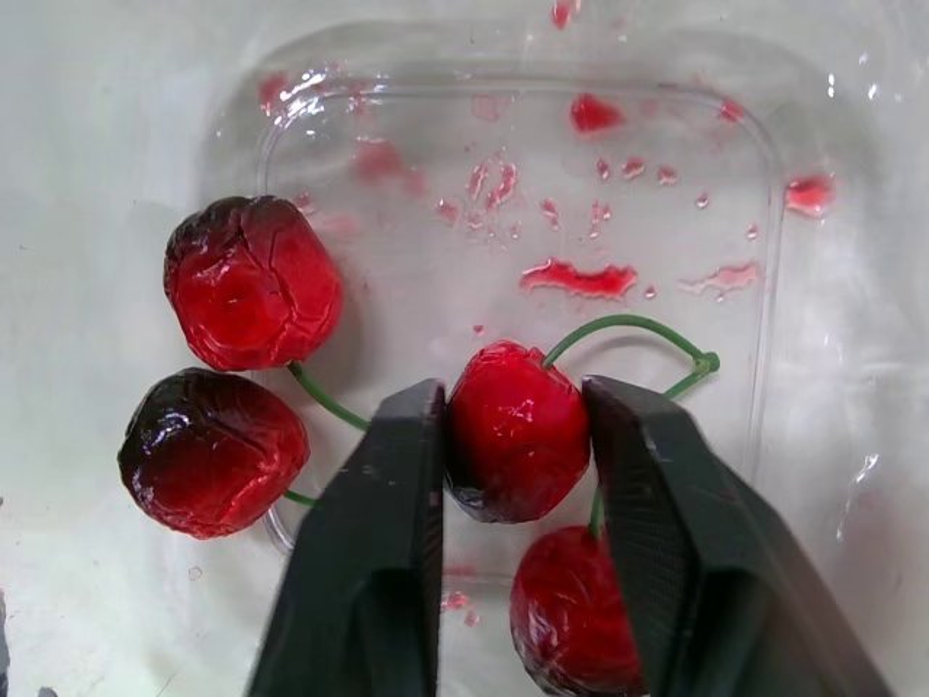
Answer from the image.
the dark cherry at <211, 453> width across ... 3.1cm
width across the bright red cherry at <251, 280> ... 2.9cm
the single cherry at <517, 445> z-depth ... 8.9cm
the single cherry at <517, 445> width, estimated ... 2.2cm
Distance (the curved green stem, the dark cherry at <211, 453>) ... 8.7cm
